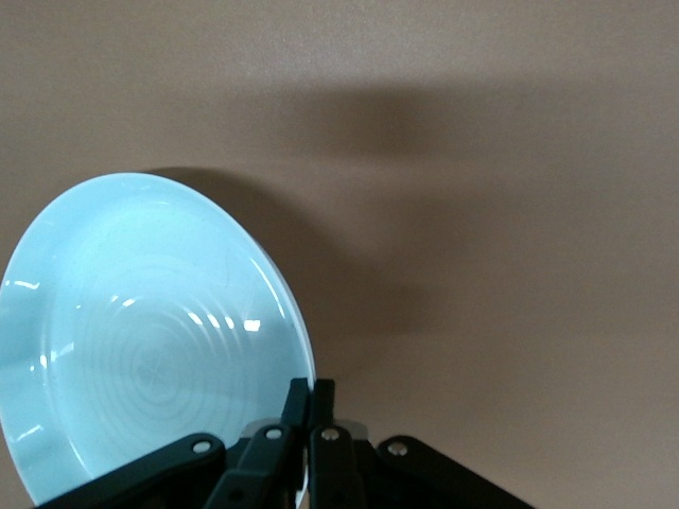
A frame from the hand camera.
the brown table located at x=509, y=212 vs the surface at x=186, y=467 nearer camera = the surface at x=186, y=467
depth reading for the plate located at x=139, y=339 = 20.3 cm
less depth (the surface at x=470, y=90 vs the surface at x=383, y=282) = the surface at x=470, y=90
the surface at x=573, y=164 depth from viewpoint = 19.2 cm
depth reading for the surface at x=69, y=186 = 21.1 cm
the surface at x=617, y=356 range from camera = 23.0 cm
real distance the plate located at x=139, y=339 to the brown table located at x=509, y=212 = 19.5 cm
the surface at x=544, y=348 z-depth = 23.1 cm
